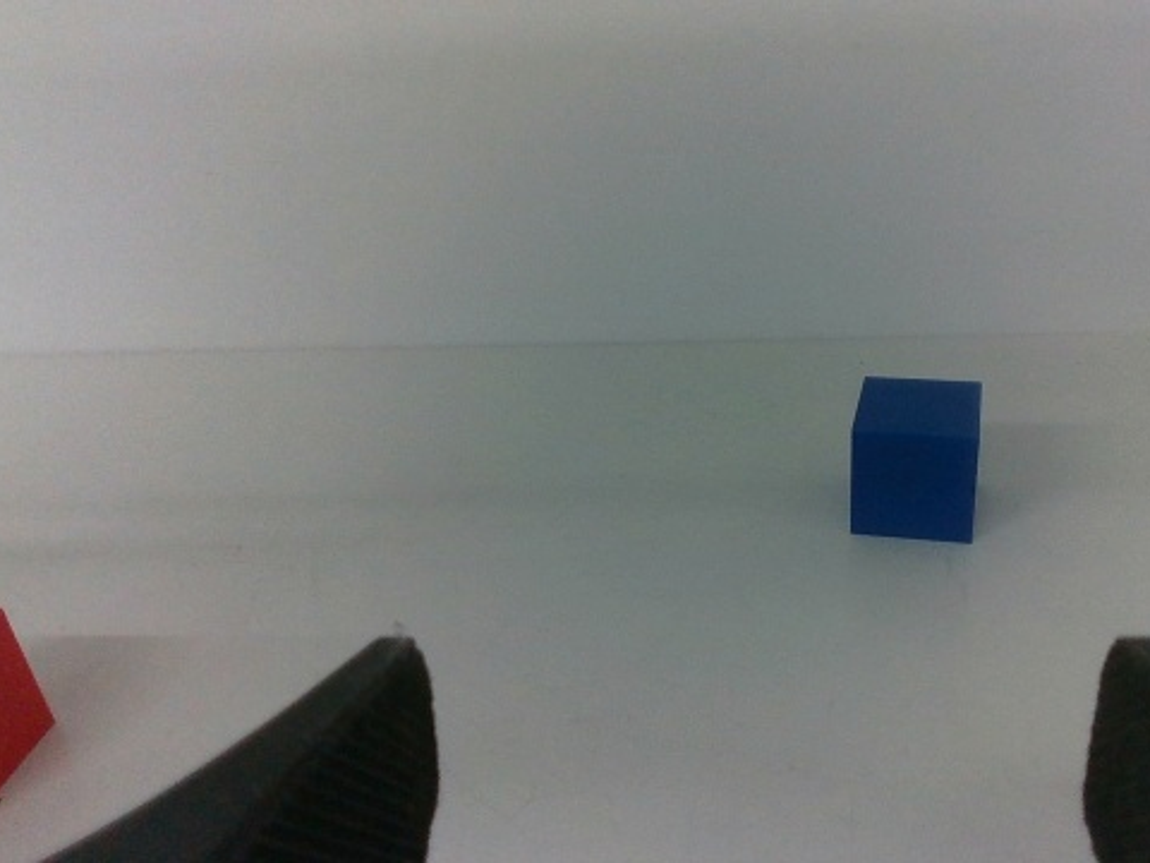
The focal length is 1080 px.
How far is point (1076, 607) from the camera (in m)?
0.41
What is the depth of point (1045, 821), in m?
0.32
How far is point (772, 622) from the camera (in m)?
0.41
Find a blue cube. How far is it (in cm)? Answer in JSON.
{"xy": [921, 415], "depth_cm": 44.1}
